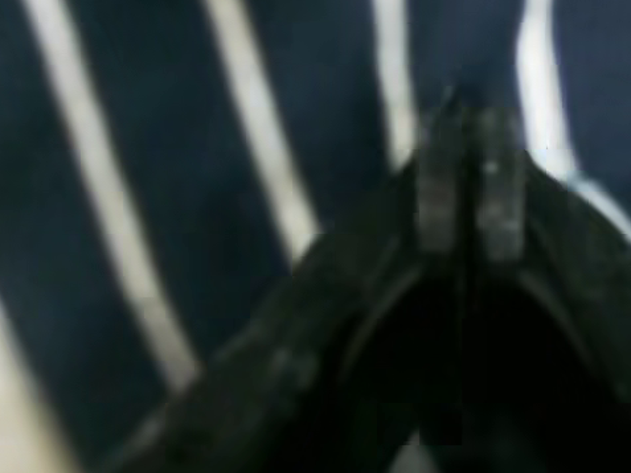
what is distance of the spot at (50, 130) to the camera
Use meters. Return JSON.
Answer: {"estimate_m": 0.13}
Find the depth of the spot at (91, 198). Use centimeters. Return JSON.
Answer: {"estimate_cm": 13}
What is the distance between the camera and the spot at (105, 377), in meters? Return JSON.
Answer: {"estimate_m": 0.13}
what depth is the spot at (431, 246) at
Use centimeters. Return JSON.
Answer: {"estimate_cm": 9}
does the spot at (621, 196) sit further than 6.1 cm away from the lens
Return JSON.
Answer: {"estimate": true}
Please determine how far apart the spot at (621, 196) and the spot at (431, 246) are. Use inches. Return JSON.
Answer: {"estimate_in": 2}
